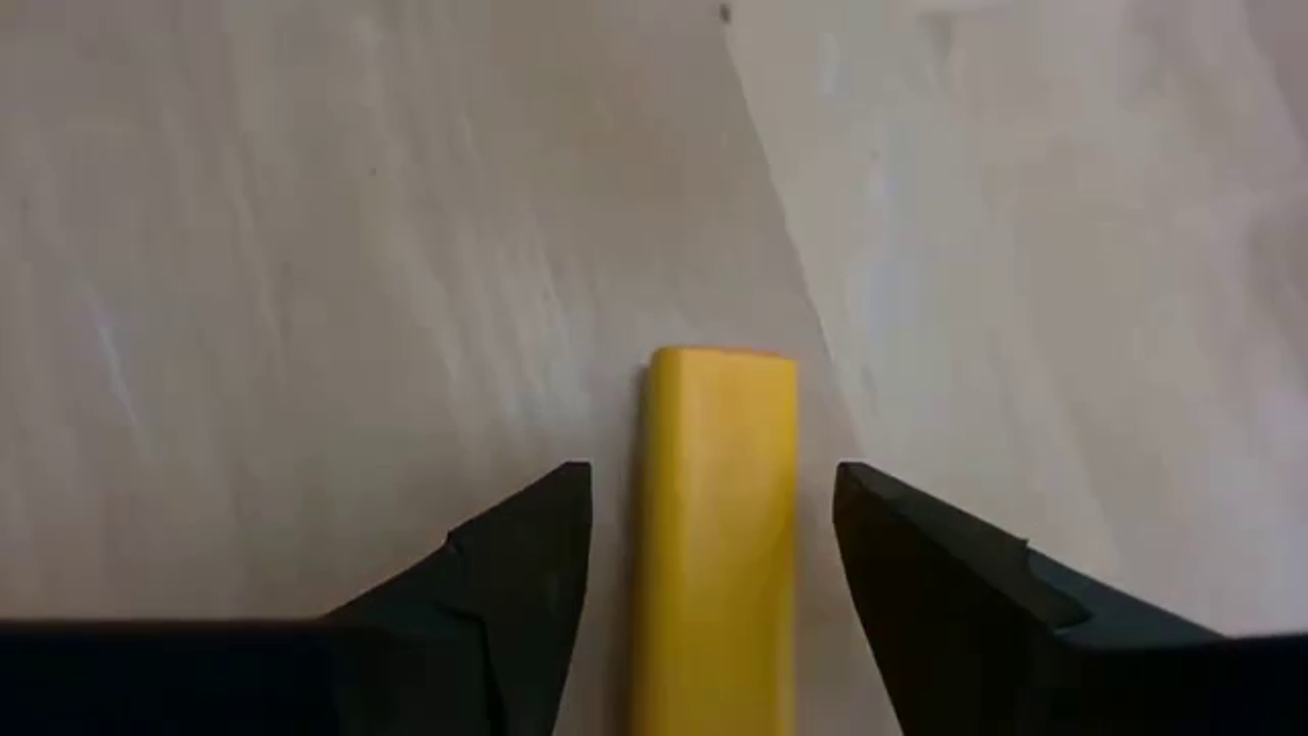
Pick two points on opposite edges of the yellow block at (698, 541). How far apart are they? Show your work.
True size ≈ 2.4 cm
Edges: (640, 541), (793, 542)
Size in the image = √((793 - 640)² + (542 - 541)²) = 153 px
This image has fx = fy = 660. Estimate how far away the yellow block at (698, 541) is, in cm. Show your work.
Depth = focal length · true size / size in the image = 660 · 2.4 / 153 = 10.4 cm
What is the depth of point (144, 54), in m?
0.114
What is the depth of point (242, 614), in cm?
10.0
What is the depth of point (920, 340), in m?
0.131
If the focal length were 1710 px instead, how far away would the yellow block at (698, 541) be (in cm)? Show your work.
Depth = focal length · true size / size in the image = 1710 · 2.4 / 153 = 26.8 cm
